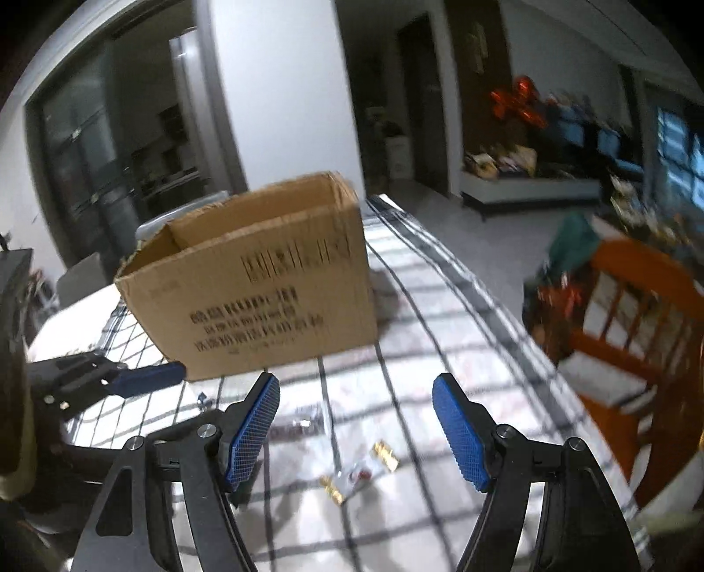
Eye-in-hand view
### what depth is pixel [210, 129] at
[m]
about 1.075 m

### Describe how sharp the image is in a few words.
Somewhat soft and blurry

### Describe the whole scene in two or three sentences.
A black gripper with blue ridged pads reaches over a table covered with a white and dark checked cloth. An open cardboard box with dark printing stands on the table, with small shiny packets in front of it. Behind are a wooden chair, a sliding glass door and a living area with red balloons.

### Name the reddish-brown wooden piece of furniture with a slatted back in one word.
Chair

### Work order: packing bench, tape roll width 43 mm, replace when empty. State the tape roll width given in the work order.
43 mm

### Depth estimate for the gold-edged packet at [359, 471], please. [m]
about 0.175 m

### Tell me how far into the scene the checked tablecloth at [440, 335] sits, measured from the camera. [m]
about 0.280 m

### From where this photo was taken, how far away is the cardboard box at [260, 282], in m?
about 0.207 m

